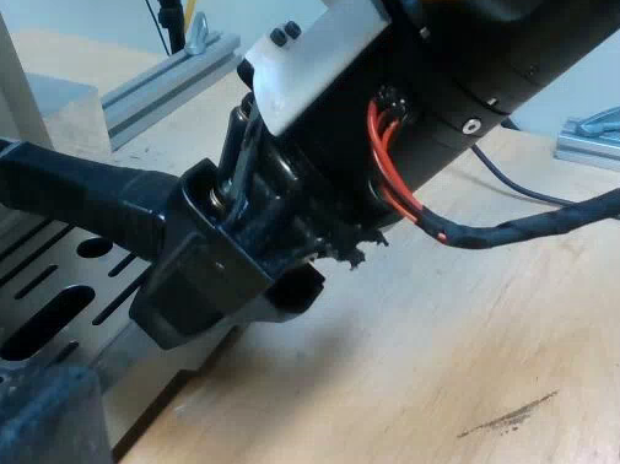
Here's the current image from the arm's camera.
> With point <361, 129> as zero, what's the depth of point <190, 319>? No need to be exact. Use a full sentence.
The range offset of point <190, 319> beyond point <361, 129> is 0.04 metres.
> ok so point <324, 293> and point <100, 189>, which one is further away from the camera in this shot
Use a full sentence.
Looking at point <324, 293> and point <100, 189>, the one further back is point <324, 293>.
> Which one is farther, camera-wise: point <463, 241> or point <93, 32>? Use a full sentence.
From the camera's viewpoint, the farther of point <463, 241> and point <93, 32> is point <93, 32>.
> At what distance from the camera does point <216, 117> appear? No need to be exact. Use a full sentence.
Point <216, 117> is at a depth of 0.67 metres.
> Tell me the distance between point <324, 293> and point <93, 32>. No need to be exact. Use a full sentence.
Measured in 3D, the distance from point <324, 293> to point <93, 32> is 0.89 metres.
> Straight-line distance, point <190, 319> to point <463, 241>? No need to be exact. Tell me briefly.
Straight-line distance, point <190, 319> to point <463, 241>: 0.11 metres.
